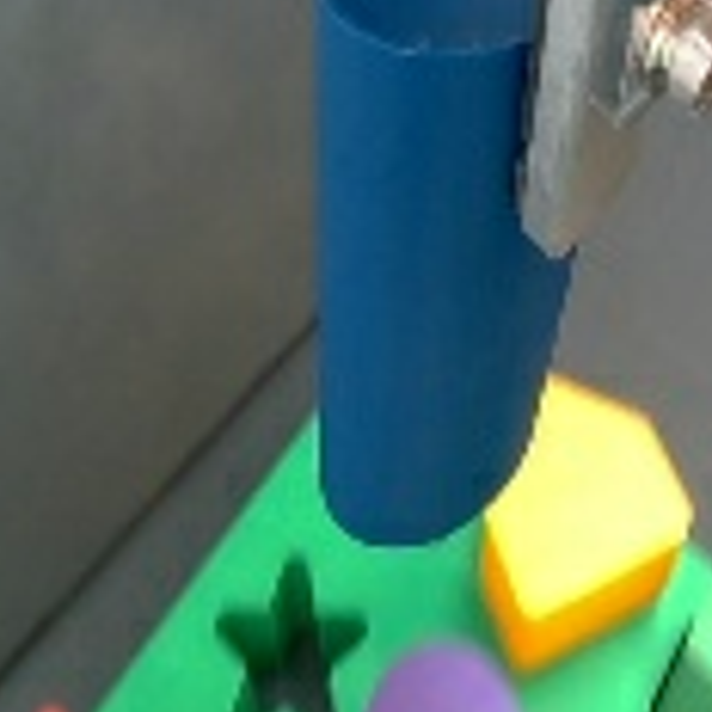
Seen from the camera, the point at (187, 383) lies at a depth of 44.6 centimeters.
Seen from the camera, the point at (702, 586) lies at a depth of 36.3 centimeters.
Seen from the camera, the point at (696, 678) lies at a depth of 30.5 centimeters.
Seen from the camera, the point at (641, 279) lies at a depth of 48.9 centimeters.
Seen from the camera, the point at (555, 156) lies at a depth of 12.5 centimeters.
